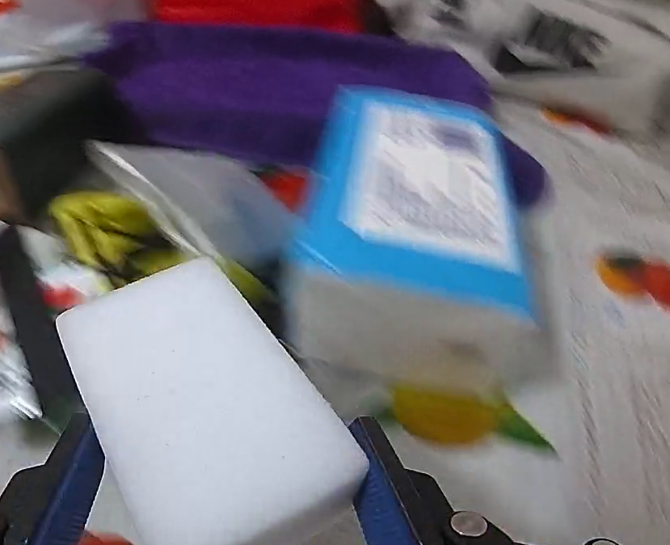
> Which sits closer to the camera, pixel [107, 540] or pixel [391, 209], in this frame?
pixel [107, 540]
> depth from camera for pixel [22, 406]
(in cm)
approximately 14.1 cm
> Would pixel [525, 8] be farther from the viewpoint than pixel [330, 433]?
yep
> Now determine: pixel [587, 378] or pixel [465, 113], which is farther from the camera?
pixel [465, 113]
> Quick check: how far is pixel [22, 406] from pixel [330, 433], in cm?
approximately 11.3 cm
